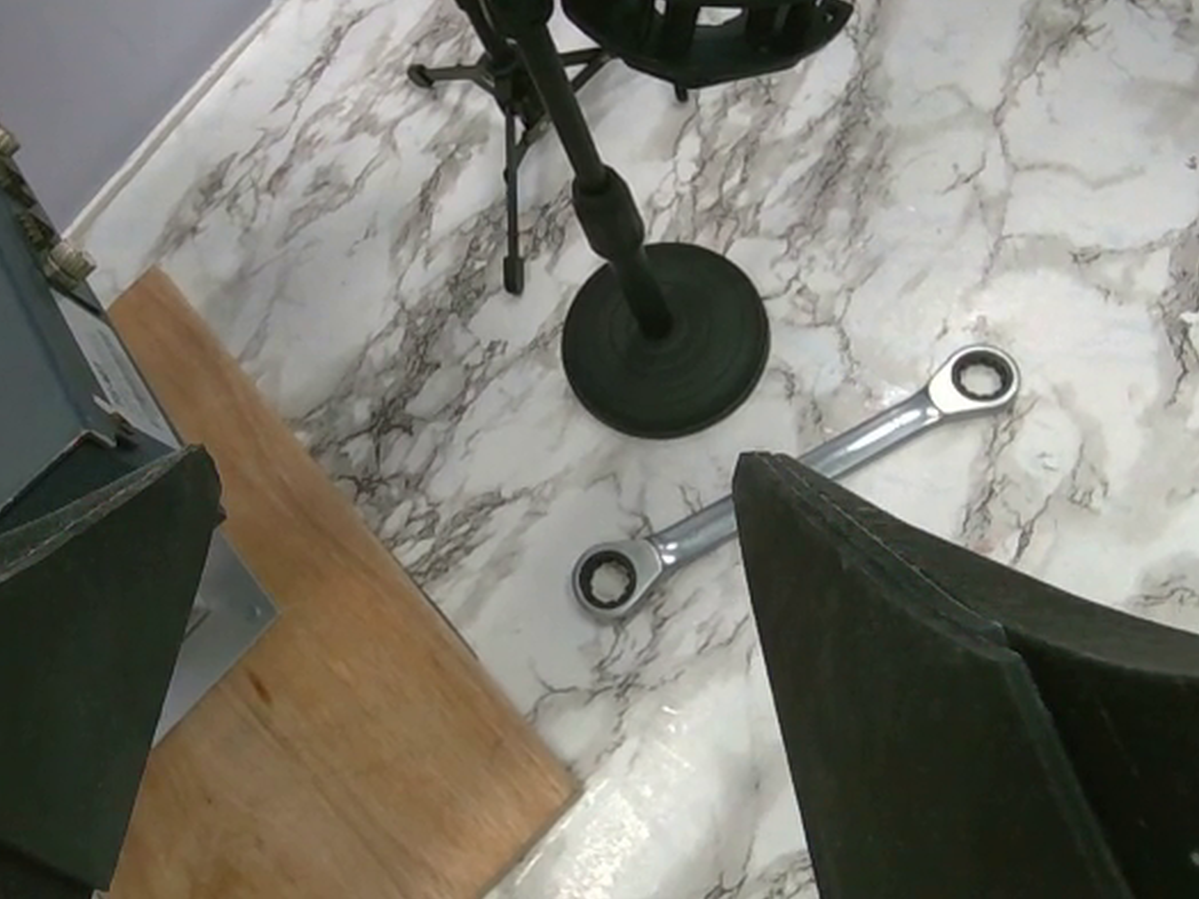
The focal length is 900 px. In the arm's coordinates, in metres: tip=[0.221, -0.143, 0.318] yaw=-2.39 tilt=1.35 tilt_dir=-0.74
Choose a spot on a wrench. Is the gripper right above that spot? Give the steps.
Wrench: pixel (978, 383)
Going straight down, the gripper lands at: (725, 687)
Offset right in the image ≈ 0.133 m
Offset up in the image ≈ 0.129 m
Image right, in the arm's axes = (cos(yaw), sin(yaw)) = (cos(-2.39), sin(-2.39)) = (-0.731, -0.683)
Image up, in the arm's axes = (-sin(yaw), cos(yaw)) = (0.683, -0.731)
Move = offset right · image right + offset up · image up = 0.133 · (-0.731, -0.683) + 0.129 · (0.683, -0.731) = (-0.009, -0.185) m
New position = tip + move = (0.221, -0.143) + (-0.009, -0.185) = (0.212, -0.328) m
Distance to move = √((-0.009)² + (-0.185)²) = 0.185 m
Lined up (within 0.02 m)? 0.185 ≥ 0.02, so no
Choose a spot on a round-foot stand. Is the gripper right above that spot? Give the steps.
Round-foot stand: pixel (667, 387)
Going straight down, the gripper lands at: (725, 687)
Offset right in the image ≈ -0.012 m
Offset up in the image ≈ 0.144 m
Image right, in the arm's axes = (cos(yaw), sin(yaw)) = (cos(-2.39), sin(-2.39)) = (-0.731, -0.683)
Image up, in the arm's axes = (-sin(yaw), cos(yaw)) = (0.683, -0.731)
Move = offset right · image right + offset up · image up = -0.012 · (-0.731, -0.683) + 0.144 · (0.683, -0.731) = (0.107, -0.097) m
New position = tip + move = (0.221, -0.143) + (0.107, -0.097) = (0.328, -0.240) m
Distance to move = √(0.107² + (-0.097)²) = 0.144 m
Lined up (within 0.02 m)? 0.144 ≥ 0.02, so no
